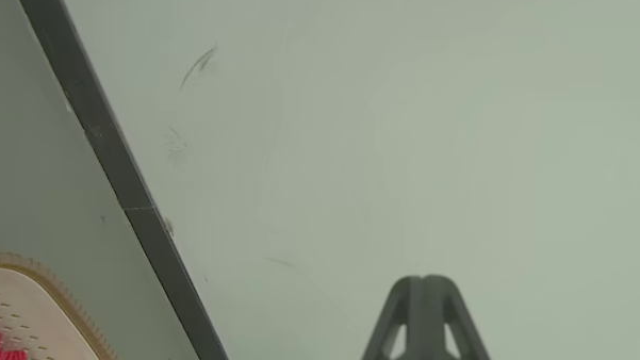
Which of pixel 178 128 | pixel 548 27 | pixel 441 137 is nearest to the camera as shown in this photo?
pixel 548 27

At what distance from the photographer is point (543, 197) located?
47.7cm

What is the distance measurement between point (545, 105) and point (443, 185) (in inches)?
5.10

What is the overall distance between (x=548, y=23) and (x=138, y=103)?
44.7 centimetres

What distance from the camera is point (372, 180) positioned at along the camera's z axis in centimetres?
55.4

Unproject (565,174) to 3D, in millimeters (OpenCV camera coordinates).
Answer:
(231, -7, 460)

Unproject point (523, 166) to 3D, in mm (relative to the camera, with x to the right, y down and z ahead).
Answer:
(194, -14, 476)

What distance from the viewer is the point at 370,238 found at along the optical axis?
582 millimetres

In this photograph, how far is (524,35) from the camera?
0.43 metres

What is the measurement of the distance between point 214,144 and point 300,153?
10.3 cm

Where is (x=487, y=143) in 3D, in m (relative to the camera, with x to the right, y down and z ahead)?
(0.160, -0.036, 0.485)

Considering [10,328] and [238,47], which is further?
[238,47]

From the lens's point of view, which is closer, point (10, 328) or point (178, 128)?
point (10, 328)

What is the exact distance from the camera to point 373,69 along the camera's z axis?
0.51 meters

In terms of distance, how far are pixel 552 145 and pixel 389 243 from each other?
205 millimetres

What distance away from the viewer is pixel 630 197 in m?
0.44

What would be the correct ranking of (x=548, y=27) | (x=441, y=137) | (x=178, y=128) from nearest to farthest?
(x=548, y=27)
(x=441, y=137)
(x=178, y=128)

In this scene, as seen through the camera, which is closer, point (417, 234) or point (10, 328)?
point (10, 328)

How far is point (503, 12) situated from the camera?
0.43 m

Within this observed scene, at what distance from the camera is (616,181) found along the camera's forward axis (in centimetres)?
44.3

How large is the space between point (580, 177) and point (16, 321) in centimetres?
47.5

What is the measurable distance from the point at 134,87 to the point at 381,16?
0.973 feet

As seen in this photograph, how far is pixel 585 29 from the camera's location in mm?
409
